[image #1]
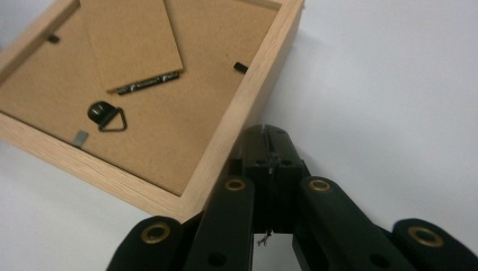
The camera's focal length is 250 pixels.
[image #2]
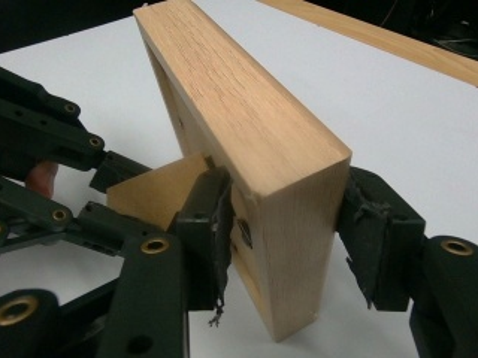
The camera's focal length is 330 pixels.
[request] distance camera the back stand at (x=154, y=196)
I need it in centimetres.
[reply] 15.8
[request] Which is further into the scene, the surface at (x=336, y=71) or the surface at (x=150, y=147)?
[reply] surface at (x=336, y=71)
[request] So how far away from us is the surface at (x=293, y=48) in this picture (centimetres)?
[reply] 36.9
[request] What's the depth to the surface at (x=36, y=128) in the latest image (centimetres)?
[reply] 15.3
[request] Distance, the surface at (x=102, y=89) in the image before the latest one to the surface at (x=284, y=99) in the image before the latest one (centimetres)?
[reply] 8.9
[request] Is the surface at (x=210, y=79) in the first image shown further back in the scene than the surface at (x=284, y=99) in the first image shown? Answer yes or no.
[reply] No.
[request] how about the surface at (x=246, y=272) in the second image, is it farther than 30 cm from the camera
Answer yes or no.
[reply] No.
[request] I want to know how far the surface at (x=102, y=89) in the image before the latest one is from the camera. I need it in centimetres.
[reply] 10.9
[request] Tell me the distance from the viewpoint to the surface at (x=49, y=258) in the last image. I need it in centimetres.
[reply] 20.0
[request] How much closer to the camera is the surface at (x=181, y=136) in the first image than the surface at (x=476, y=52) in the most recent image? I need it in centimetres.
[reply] 139.1
